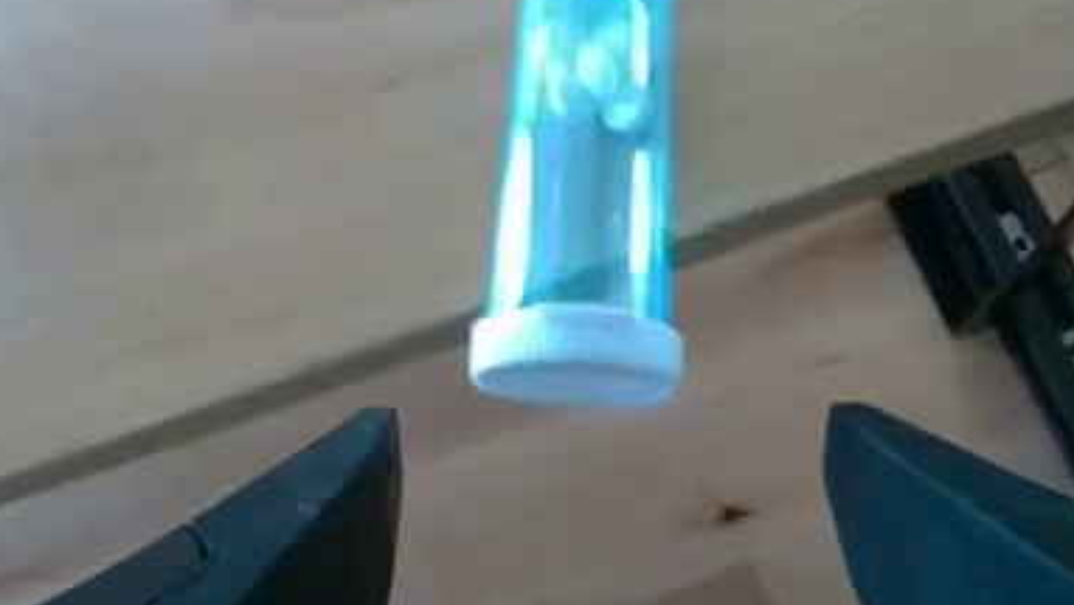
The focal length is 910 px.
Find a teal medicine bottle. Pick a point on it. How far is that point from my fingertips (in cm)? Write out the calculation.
Where the fingertips would meet: at (630, 441), depth ≈ 10.9 cm
Teal medicine bottle: at (574, 344), depth ≈ 11.1 cm
Forward = object depth − fingertip depth = 11.1 − 10.9 = 0.2 cm
Right of the fingertips ≈ -0.6 cm
Down from the fingertips ≈ -1.1 cm
Distance = √(forward² + right² + down²) = √(0.2² + (-0.6)² + (-1.1)²) = 1.3 cm
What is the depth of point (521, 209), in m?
0.122
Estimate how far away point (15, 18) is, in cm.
17.4
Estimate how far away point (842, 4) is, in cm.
13.9
